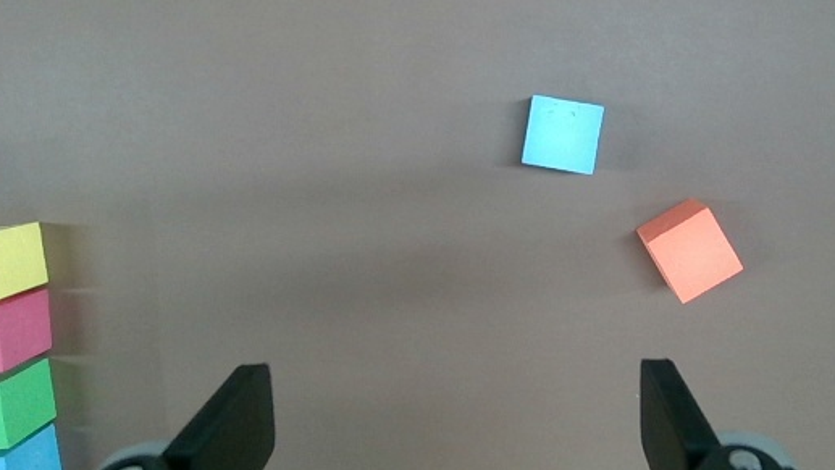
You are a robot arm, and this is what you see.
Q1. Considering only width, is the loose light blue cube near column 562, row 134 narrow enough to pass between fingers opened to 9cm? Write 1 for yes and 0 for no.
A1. 1

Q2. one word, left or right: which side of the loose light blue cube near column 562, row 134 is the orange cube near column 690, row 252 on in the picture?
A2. right

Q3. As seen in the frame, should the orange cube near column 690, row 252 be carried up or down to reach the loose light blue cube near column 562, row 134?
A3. up

